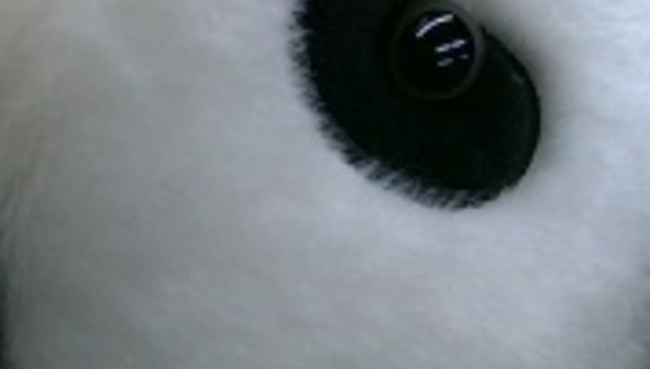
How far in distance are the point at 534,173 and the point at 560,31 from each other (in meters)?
0.013

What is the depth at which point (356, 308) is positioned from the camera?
69 millimetres

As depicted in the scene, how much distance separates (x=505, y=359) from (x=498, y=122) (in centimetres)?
2.1

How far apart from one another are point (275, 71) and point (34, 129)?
0.024 meters

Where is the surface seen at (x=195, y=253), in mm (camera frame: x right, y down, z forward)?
(-12, 6, 73)

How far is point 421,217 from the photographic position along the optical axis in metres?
0.071

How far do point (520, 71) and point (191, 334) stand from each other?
0.127 ft

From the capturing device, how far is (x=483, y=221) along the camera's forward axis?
0.073m

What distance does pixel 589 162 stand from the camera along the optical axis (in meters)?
0.075

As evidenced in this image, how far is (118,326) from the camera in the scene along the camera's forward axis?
0.072 meters

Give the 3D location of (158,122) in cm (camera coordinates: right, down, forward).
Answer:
(-1.5, -0.6, 7.1)

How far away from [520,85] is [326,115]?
0.018 metres

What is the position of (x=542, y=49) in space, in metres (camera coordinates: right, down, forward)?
(0.019, -0.012, 0.074)

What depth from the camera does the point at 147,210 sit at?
0.070 metres

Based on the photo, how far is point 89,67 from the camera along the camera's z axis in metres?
0.072

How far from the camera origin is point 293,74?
7.2 cm

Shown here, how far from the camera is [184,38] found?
75 mm
